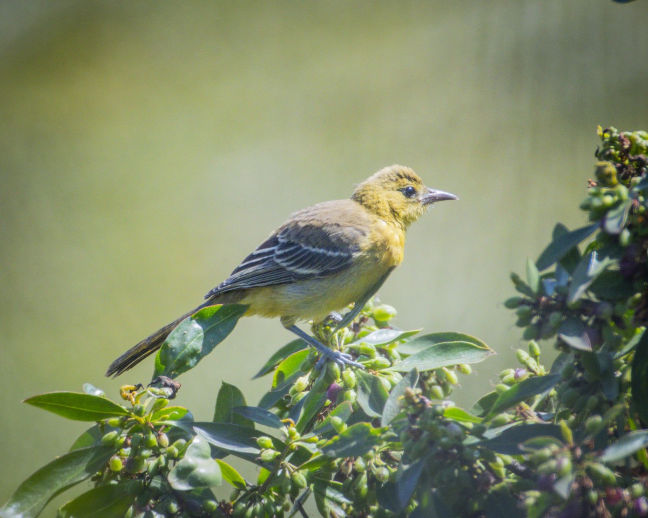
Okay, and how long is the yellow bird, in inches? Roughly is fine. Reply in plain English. The real-world length of the yellow bird comes to approximately 7 inches.
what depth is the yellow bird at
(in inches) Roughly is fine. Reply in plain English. The depth of the yellow bird is 12 inches.
